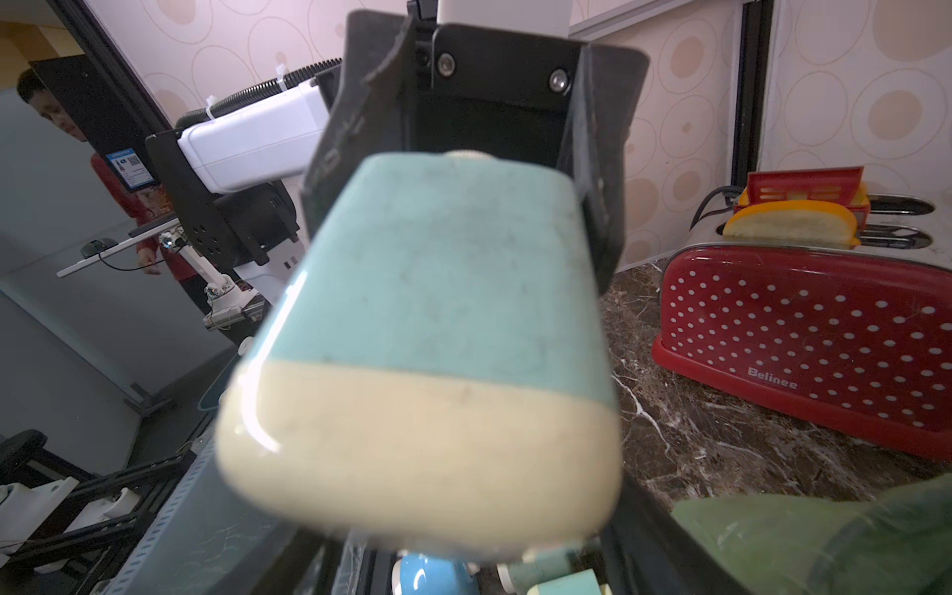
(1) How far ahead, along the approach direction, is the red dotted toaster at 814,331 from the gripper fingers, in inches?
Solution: Approximately 8.5 inches
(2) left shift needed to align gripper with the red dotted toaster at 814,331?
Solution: No
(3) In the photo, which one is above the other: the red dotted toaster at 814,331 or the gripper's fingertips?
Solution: The red dotted toaster at 814,331
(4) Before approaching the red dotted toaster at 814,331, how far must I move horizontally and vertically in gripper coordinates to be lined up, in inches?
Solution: 13.0 inches right; 3.4 inches down
